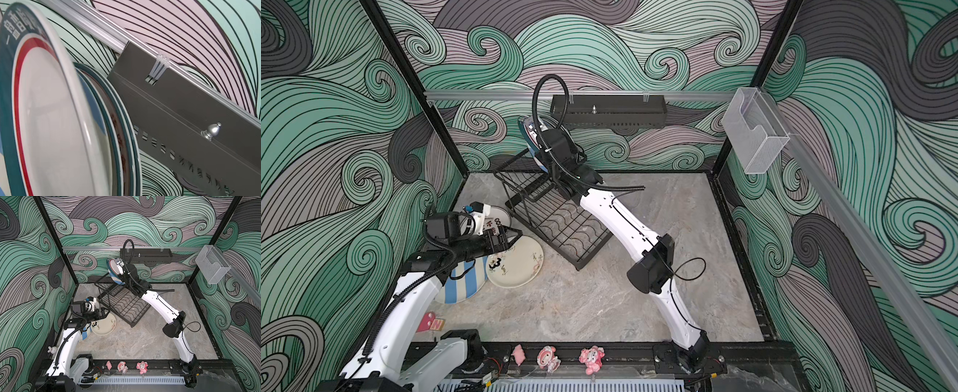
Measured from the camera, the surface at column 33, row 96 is 6.4 inches away.
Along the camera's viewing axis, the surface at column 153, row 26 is 13.4 inches out.
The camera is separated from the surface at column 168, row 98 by 13.8 inches.
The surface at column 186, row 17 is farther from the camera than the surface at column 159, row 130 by 3.6 inches.
